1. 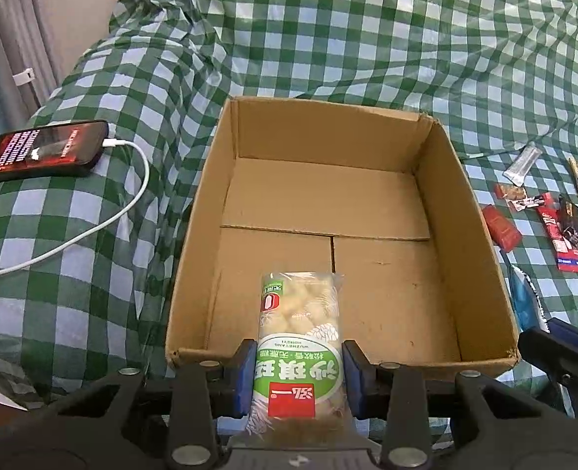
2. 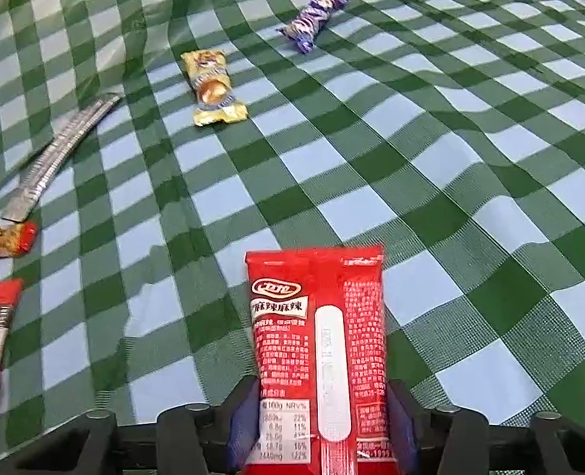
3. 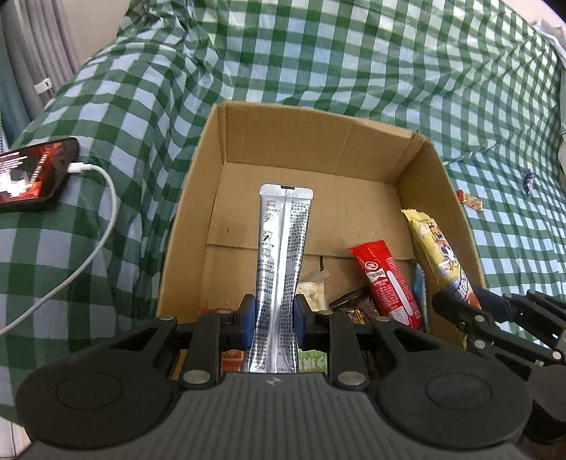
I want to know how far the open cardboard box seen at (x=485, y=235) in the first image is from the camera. Judging by eye, the open cardboard box seen at (x=485, y=235) in the first image is 319 mm from the camera.
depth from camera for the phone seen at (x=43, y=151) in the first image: Looking through the camera, the phone seen at (x=43, y=151) in the first image is about 307 mm away.
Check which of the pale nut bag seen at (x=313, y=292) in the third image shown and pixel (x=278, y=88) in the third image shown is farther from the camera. Checking the pale nut bag seen at (x=313, y=292) in the third image shown against pixel (x=278, y=88) in the third image shown, the farther from the camera turns out to be pixel (x=278, y=88) in the third image shown.
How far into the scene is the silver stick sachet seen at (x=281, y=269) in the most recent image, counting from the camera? From the lens, the silver stick sachet seen at (x=281, y=269) in the most recent image is about 152 mm away.
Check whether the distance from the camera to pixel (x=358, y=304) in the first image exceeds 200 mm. yes
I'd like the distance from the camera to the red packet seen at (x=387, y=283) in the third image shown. The red packet seen at (x=387, y=283) in the third image shown is at a depth of 269 mm.
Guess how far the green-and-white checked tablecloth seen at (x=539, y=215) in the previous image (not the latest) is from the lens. The estimated depth of the green-and-white checked tablecloth seen at (x=539, y=215) in the previous image (not the latest) from the camera is 199 mm.
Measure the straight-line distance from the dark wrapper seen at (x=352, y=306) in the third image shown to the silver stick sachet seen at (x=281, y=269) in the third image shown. The distance from the dark wrapper seen at (x=352, y=306) in the third image shown to the silver stick sachet seen at (x=281, y=269) in the third image shown is 141 mm.
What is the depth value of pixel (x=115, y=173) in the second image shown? The distance from the camera to pixel (x=115, y=173) in the second image shown is 315 mm.
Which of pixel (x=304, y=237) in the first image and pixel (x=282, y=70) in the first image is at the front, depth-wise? Between pixel (x=282, y=70) in the first image and pixel (x=304, y=237) in the first image, the nearer to the camera turns out to be pixel (x=304, y=237) in the first image.
